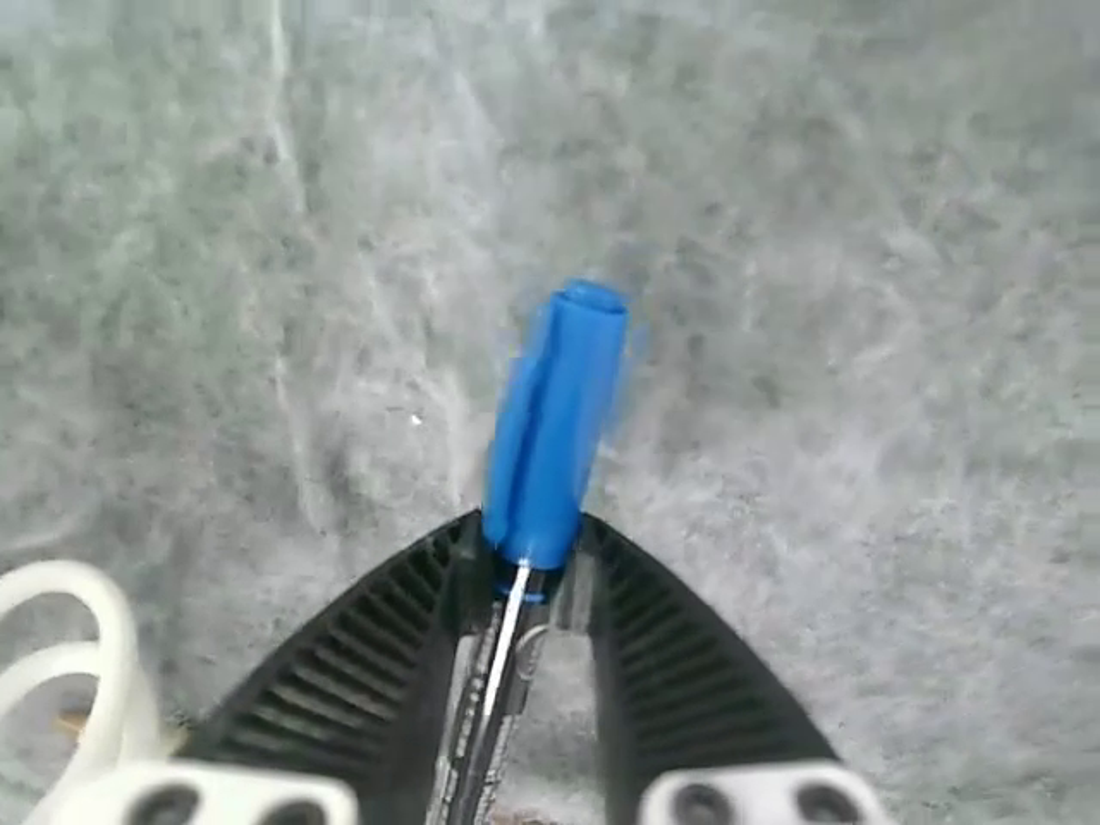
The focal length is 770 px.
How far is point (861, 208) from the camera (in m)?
0.123
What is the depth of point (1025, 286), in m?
0.128
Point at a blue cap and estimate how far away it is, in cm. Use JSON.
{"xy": [559, 396], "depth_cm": 11.2}
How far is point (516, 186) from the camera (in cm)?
12.2
